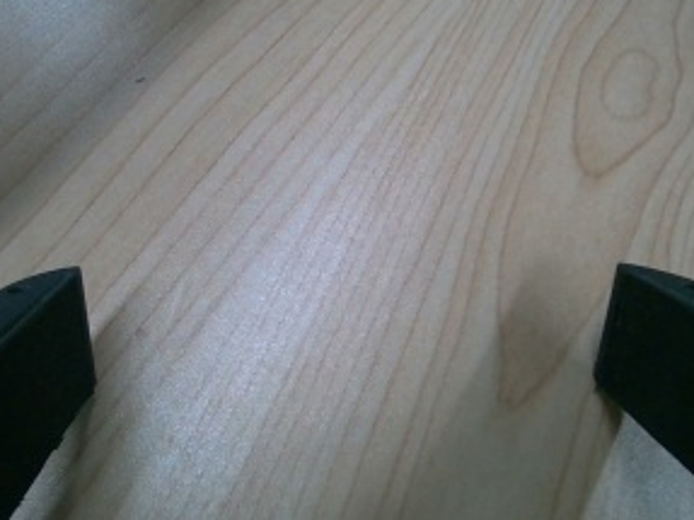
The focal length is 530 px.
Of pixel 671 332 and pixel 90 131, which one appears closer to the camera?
pixel 671 332

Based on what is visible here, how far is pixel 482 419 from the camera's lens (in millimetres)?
114

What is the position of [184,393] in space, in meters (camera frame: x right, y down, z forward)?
(-0.035, 0.028, 0.109)

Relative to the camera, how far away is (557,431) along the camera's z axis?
0.115 m

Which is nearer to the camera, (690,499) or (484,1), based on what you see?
(690,499)

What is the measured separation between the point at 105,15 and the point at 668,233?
167 mm

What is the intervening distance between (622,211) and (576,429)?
58mm

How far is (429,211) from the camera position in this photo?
0.135 meters

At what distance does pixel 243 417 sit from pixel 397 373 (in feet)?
0.113

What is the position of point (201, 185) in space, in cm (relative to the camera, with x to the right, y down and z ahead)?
(-3.7, -1.9, 13.0)

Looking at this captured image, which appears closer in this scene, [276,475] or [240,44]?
[276,475]

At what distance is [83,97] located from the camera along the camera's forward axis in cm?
13.7

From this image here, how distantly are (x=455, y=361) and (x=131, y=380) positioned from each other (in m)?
0.070

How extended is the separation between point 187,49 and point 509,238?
10.3cm

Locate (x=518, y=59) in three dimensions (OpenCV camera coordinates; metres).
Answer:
(0.050, -0.059, 0.160)

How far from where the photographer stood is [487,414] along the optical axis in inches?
4.53

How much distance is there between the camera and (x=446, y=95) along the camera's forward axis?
15.1 centimetres

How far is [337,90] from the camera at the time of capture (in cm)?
14.8

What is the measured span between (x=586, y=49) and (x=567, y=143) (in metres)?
0.034

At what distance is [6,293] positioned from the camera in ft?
0.241

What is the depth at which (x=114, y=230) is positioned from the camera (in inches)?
4.80
